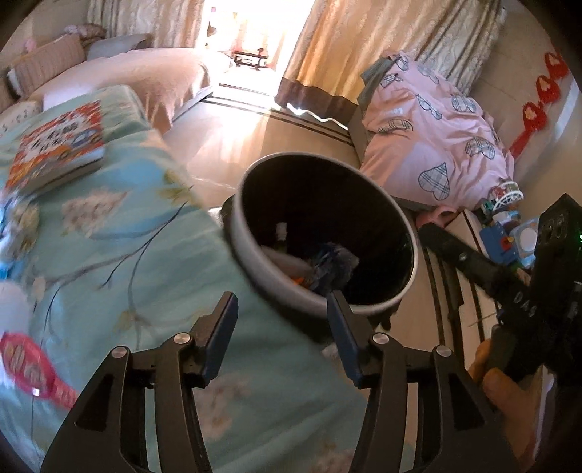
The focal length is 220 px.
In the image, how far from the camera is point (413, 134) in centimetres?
82.9

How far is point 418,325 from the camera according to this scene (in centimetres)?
76.9

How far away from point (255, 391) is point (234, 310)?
0.222ft

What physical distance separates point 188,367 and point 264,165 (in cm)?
20.8

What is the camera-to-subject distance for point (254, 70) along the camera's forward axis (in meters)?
2.320

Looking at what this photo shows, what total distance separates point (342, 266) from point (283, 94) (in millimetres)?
1702

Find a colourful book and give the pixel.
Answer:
[58, 145]

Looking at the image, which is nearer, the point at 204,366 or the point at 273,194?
the point at 204,366

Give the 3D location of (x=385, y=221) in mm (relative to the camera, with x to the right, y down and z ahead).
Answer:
(133, -22, 261)

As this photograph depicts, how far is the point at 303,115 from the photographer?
1627mm

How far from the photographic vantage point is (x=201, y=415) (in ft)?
0.348

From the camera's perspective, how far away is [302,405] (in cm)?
12.3

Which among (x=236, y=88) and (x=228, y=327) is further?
(x=236, y=88)

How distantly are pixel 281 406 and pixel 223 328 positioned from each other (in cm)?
8.3

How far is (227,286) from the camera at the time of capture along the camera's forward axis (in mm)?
159

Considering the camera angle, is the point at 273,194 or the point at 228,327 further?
the point at 273,194

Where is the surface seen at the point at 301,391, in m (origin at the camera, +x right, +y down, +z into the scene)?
(0.014, 0.105, 0.129)

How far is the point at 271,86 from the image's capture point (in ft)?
6.370

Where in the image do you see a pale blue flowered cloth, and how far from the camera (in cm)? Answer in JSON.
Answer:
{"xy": [109, 233], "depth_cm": 15.8}
